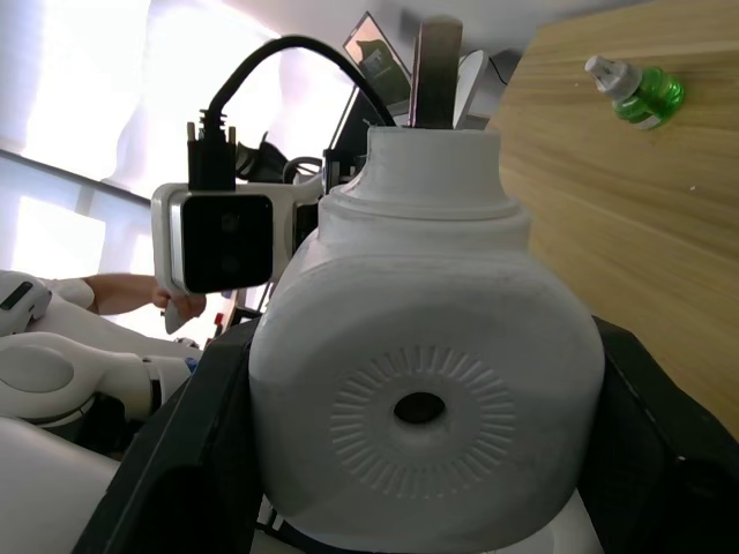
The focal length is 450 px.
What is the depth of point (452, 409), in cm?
7.1
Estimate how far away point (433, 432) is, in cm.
7.4
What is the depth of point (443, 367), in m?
0.069
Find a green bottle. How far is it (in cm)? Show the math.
Position in the image: (648, 95)
Endpoints: (585, 64), (675, 112)
Size in pixels = √((675 − 585)² + (112 − 64)²) = 102 px
Actual size ≈ 8.2 cm
Distance from the camera = focal length × actual size / size in pixels = 450 × 8.2 / 102 = 36.2 cm
